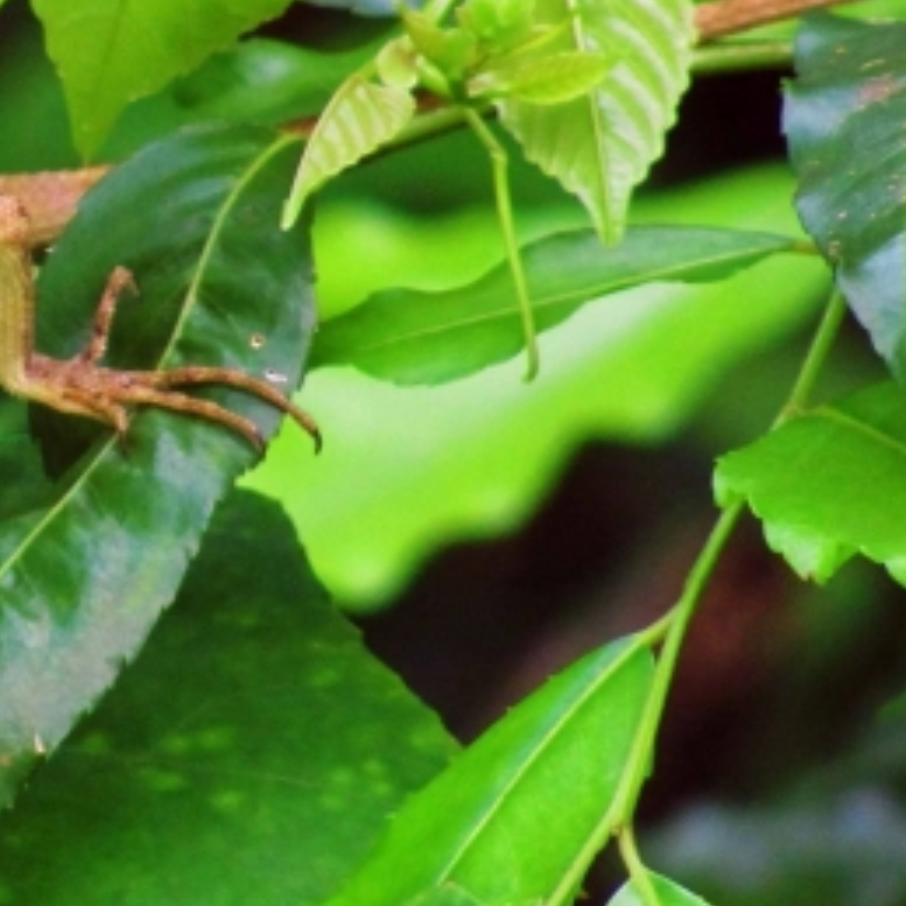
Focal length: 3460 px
The curved vine stem at column 694, row 596 has a depth from the camera of 12.8 inches.
Point column 876, row 292 has a depth from the camera of 12.3 inches.
Point column 78, row 341 has a depth from the camera of 13.3 inches.
Point column 589, row 152 has a depth from the camera of 12.7 inches.
